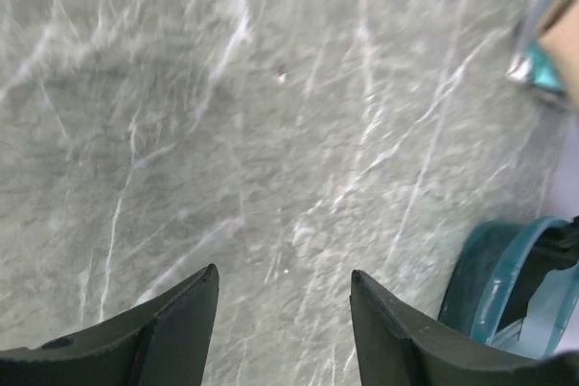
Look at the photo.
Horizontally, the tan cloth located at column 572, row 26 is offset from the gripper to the right.
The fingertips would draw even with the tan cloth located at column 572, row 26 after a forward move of 33.7 cm.
